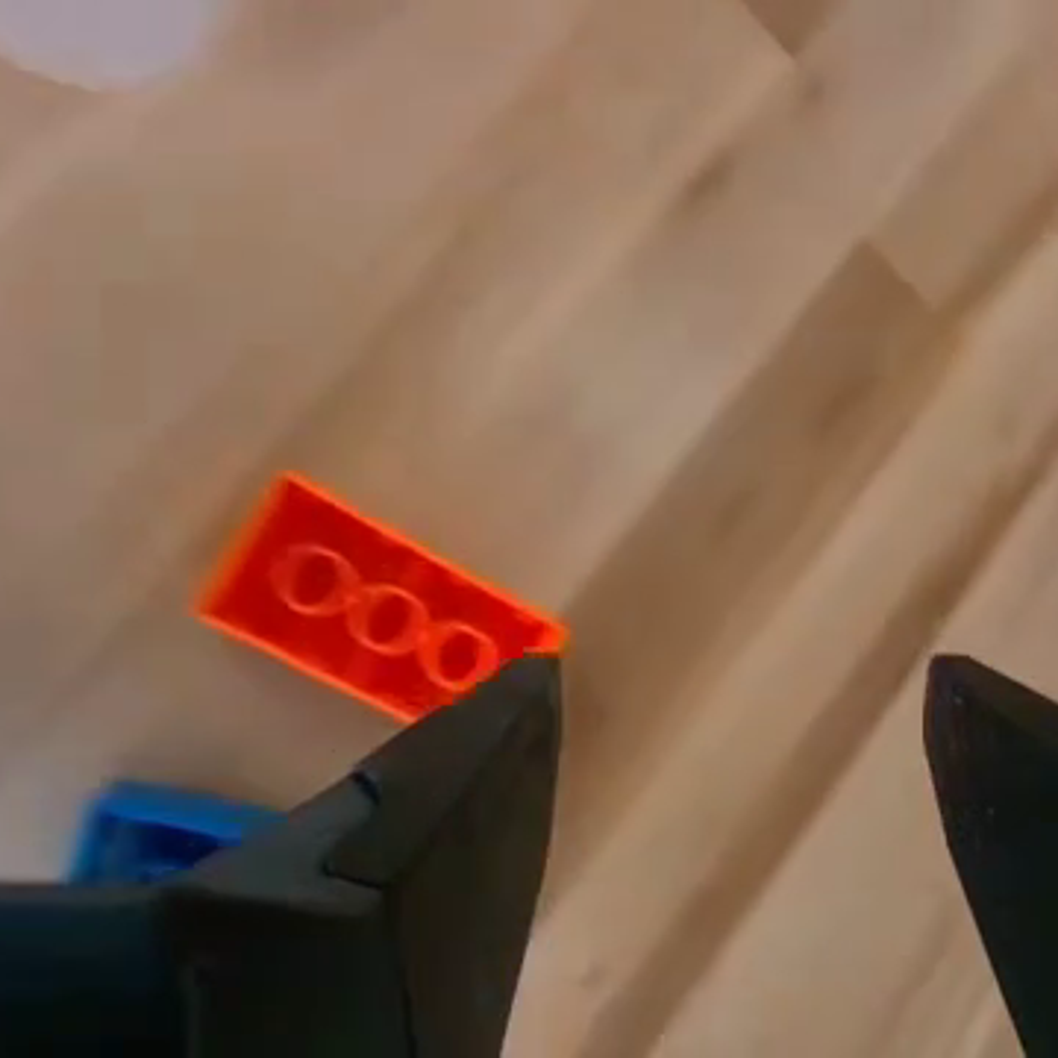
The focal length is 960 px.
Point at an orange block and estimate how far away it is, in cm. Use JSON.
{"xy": [342, 598], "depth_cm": 18.6}
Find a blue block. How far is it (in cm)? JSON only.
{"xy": [157, 827], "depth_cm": 17.2}
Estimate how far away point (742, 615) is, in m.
0.240
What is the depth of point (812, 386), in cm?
24.8
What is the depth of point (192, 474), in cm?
19.4
